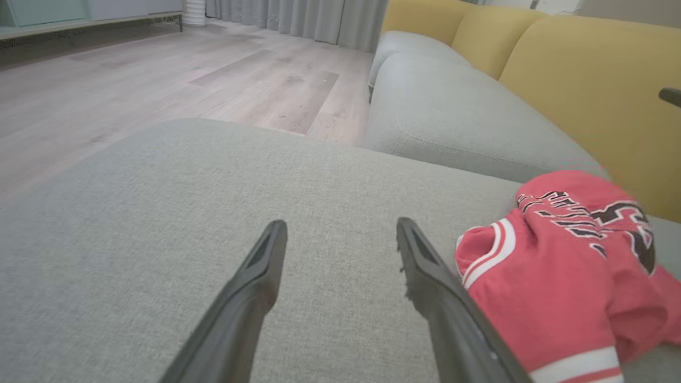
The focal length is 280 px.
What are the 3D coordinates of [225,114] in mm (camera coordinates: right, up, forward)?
(-524, 350, 1295)

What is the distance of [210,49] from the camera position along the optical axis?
7.207 feet

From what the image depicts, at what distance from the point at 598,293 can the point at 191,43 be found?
2.790 m

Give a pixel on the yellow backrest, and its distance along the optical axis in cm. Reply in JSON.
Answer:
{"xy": [595, 98], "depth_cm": 81.1}

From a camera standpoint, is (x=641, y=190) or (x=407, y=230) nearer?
(x=407, y=230)

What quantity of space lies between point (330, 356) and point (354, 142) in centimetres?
119.1

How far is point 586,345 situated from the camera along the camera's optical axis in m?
0.133

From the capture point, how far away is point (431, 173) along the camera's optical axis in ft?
1.314

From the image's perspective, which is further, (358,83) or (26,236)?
(358,83)

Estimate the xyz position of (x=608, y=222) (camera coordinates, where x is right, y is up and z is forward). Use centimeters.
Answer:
(24.2, -2.7, 24.6)

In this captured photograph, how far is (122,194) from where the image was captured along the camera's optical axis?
0.849 feet

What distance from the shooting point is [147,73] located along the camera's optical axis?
5.102 ft

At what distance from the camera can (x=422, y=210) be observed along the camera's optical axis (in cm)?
30.4

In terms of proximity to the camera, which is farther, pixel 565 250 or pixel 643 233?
pixel 643 233

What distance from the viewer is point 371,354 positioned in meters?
0.173

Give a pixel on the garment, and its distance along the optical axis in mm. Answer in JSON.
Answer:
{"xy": [554, 272], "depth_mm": 166}

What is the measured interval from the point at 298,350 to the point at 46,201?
26.7 centimetres

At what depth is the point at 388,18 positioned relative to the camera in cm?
254.8

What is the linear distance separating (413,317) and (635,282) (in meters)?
0.144
